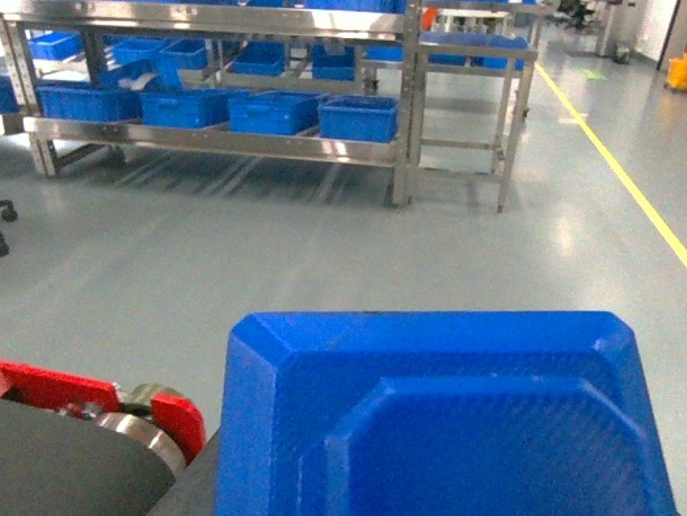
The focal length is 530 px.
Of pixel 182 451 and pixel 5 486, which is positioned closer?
pixel 5 486

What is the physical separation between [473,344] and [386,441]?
1.6 cm

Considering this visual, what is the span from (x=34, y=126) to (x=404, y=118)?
1853 mm

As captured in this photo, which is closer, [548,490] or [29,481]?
[548,490]

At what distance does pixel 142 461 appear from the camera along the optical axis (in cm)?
38.5

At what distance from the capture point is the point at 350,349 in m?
0.060

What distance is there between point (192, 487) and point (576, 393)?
1.97 inches

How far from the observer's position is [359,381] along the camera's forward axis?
0.060 m

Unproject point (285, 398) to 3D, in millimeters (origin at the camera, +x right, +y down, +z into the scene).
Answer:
(-7, 16, 60)

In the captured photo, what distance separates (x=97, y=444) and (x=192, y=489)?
35.9 cm

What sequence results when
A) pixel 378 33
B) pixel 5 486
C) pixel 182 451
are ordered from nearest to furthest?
pixel 5 486, pixel 182 451, pixel 378 33

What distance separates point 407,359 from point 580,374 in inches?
0.81

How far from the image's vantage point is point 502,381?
6.0 centimetres

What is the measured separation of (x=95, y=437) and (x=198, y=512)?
0.366 meters

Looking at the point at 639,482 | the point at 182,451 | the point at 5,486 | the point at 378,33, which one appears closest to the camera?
the point at 639,482

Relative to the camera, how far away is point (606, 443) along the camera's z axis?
5.8 centimetres

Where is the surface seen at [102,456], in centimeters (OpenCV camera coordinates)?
(-16.9, 14.0, 37.2)

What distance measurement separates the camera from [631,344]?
6.7 centimetres

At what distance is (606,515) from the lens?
0.192 ft

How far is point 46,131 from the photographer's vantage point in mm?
2743

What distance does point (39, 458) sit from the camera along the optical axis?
35.7 centimetres

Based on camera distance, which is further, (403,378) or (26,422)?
(26,422)

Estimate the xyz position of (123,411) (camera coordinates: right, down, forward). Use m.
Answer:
(-0.171, 0.120, 0.414)
